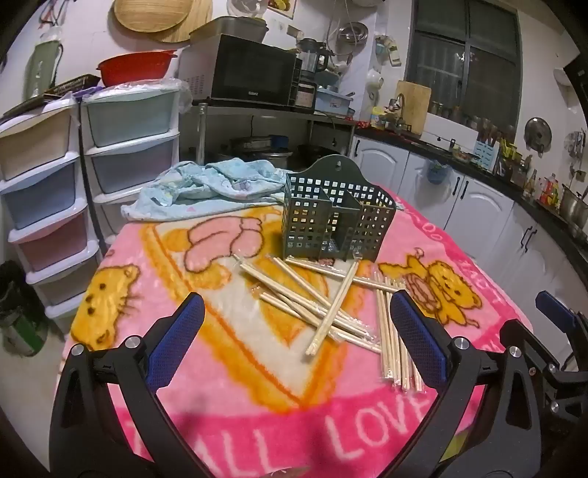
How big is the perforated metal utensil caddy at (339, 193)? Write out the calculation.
Physical size ≈ 17.5 cm
Opposite edges: (337, 258), (341, 155)
Size in pixels = √((341 - 337)² + (258 - 155)²) = 103 px
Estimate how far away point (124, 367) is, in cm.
4.8
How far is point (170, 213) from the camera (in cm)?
41.2
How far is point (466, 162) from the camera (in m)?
1.287
